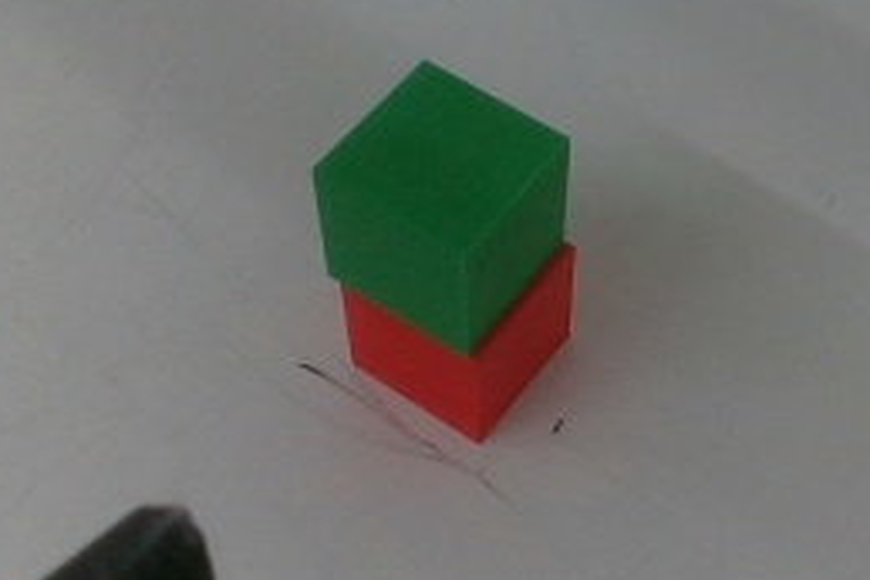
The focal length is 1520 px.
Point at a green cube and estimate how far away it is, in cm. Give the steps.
Position in the image: (443, 177)
Edge pixels: (341, 142), (544, 264)
Apparent size = √((544 - 341)² + (264 - 142)²) = 237 px
Actual size ≈ 6.9 cm
Distance = focal length · actual size / apparent size = 1520 · 6.9 / 237 = 44.3 cm
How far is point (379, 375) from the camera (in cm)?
48.8
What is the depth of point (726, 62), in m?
0.57
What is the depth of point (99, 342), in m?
0.49
